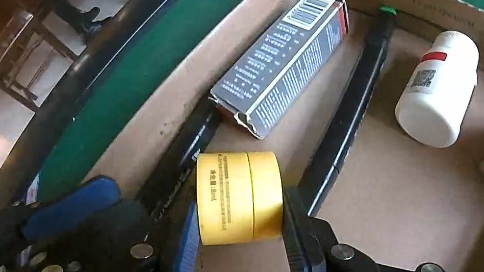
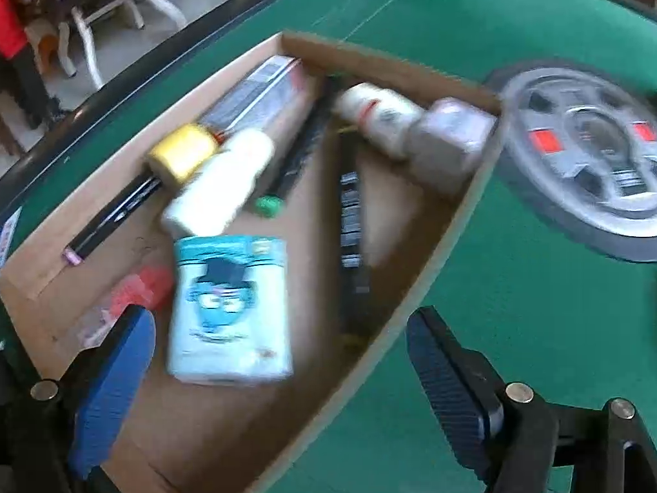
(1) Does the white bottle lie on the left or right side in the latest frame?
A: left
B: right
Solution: A
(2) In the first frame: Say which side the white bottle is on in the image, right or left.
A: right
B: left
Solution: A
